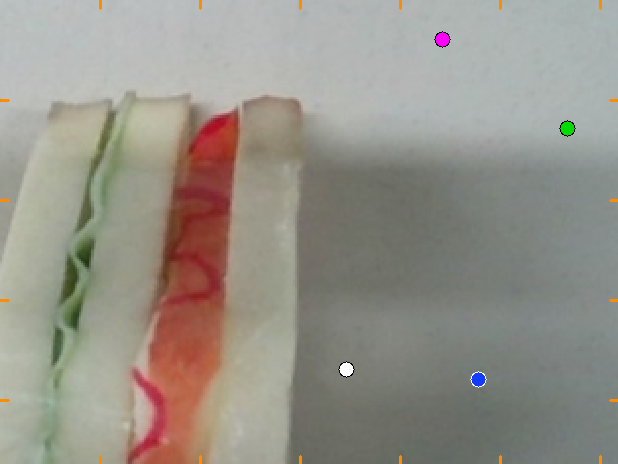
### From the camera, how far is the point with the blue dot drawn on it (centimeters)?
19.1

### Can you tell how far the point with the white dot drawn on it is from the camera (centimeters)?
18.7

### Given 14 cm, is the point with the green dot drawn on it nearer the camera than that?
no

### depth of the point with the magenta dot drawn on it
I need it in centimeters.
17.5

